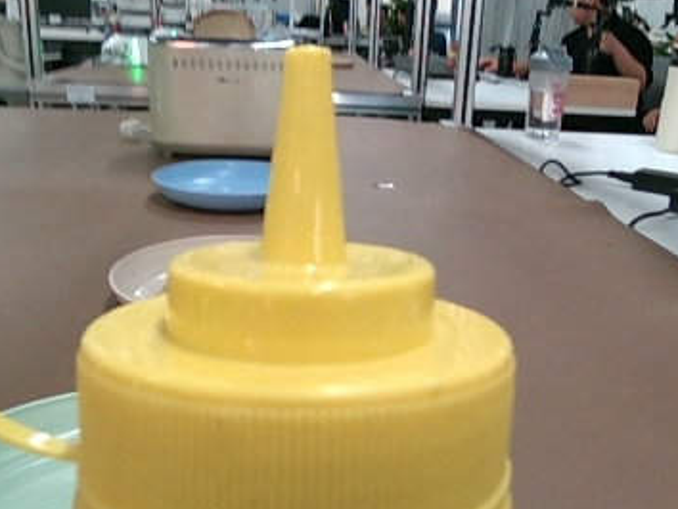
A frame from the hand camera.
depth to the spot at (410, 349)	0.092 m
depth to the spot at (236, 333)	0.086 m
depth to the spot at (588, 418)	0.447 m
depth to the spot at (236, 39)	1.154 m
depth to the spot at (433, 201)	0.971 m
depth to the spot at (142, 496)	0.083 m
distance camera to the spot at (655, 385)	0.493 m
